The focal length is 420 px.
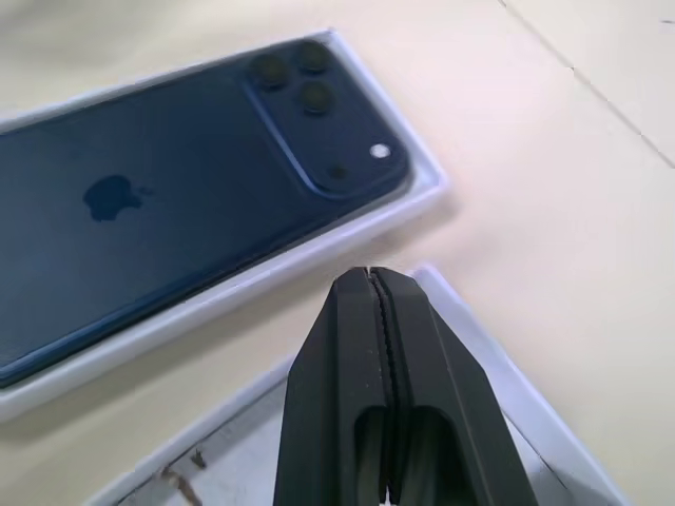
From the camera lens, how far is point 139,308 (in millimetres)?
123

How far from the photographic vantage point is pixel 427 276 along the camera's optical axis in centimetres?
13.8

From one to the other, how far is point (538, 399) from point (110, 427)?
0.133 meters

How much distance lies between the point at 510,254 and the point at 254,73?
0.407 feet

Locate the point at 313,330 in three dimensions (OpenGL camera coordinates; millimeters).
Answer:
(-3, -14, -76)

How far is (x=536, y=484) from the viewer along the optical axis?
4.98 inches

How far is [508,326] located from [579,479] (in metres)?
0.051

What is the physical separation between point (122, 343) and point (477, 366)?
102mm

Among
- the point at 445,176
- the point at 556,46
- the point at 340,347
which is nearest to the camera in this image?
the point at 340,347

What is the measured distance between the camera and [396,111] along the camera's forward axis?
0.178 meters

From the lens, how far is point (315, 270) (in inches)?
5.97

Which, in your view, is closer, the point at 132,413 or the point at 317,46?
the point at 132,413

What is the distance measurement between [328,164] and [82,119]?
0.088 metres

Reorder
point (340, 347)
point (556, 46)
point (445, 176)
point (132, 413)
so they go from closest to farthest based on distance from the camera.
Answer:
point (340, 347), point (132, 413), point (445, 176), point (556, 46)

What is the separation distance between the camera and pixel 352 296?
0.079m

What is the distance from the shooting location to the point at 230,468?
4.83 inches

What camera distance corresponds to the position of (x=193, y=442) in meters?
0.125

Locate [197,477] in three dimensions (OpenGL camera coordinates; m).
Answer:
(-0.039, -0.066, -0.120)

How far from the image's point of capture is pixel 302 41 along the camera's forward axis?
170 millimetres

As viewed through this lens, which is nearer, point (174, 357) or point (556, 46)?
point (174, 357)

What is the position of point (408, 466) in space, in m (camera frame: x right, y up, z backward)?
(0.012, -0.033, -0.063)

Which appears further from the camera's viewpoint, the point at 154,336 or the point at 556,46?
the point at 556,46

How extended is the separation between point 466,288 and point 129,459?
125 mm
